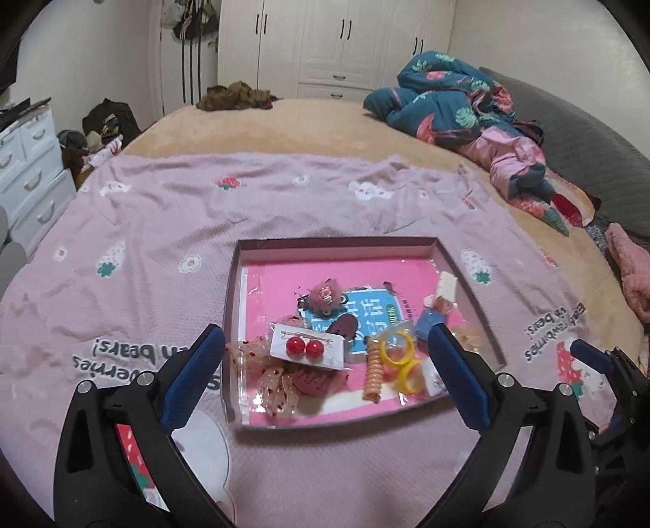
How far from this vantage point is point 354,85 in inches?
82.39

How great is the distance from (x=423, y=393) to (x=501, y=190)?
0.783 m

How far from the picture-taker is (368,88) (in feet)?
6.979

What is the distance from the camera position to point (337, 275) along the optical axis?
33.9cm

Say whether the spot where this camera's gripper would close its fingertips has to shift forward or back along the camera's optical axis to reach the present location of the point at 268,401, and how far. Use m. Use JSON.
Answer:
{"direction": "forward", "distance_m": 0.049}

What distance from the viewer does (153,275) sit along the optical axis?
0.921ft

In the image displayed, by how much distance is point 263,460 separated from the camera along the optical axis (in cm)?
16.5

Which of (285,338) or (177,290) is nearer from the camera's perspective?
(285,338)

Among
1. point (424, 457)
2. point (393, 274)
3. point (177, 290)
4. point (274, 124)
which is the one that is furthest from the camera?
point (274, 124)

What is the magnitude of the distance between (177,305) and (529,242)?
699 mm

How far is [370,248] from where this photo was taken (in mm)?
360

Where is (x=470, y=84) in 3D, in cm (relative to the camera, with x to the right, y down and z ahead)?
(68.5, -81.8, 81.0)

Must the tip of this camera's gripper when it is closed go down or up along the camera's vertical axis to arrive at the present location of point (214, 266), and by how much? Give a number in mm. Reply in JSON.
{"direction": "up", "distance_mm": 24}

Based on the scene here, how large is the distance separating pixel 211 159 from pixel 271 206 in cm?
25.6

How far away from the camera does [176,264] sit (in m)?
0.302

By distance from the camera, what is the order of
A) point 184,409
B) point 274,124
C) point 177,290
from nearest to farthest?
point 184,409, point 177,290, point 274,124

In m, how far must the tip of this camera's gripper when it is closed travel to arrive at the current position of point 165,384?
0.086

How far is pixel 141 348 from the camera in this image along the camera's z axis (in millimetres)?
210

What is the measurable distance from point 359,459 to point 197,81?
11.182 feet

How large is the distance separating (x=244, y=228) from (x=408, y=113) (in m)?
0.997

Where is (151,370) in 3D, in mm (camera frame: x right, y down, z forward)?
(-182, 118, 198)

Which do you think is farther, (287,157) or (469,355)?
(287,157)

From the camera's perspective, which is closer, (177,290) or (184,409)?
(184,409)

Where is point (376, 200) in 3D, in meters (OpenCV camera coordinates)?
(0.101, -0.113, 0.472)

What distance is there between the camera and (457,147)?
3.005 ft

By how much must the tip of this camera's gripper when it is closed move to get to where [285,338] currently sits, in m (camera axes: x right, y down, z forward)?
(-0.036, 0.038, 0.090)

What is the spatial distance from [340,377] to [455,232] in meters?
0.356
